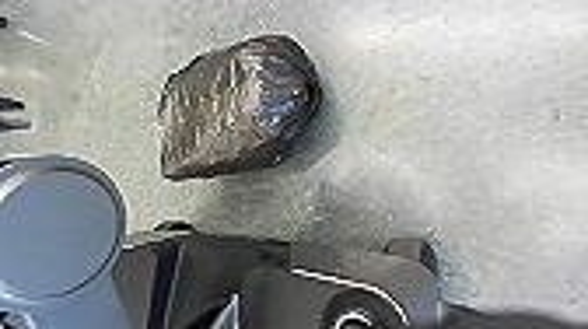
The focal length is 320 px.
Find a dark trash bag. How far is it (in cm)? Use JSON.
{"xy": [243, 99], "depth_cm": 56.1}
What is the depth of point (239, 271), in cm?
50.6
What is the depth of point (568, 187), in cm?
48.3
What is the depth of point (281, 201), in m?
0.728
